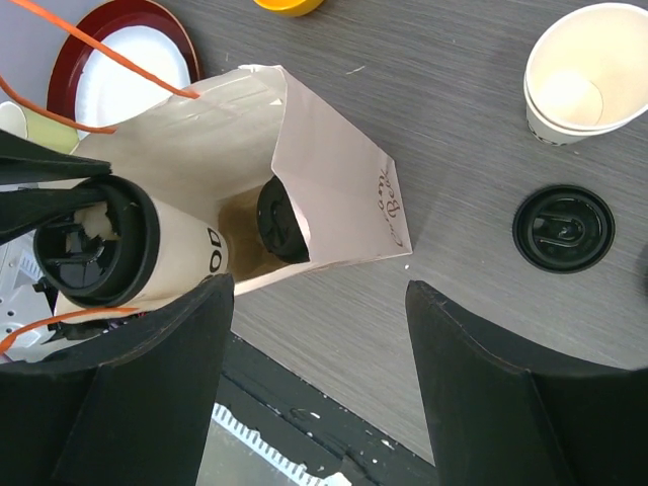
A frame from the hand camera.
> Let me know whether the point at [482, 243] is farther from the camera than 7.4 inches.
Yes.
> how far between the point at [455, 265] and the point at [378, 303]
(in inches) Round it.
Approximately 4 inches.
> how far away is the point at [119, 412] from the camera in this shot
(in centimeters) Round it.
That's 7 centimeters.
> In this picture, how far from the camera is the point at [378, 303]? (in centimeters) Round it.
47 centimeters.
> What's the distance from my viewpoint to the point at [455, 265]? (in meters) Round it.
It's about 0.44 meters away.
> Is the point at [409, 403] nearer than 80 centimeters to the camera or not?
Yes.
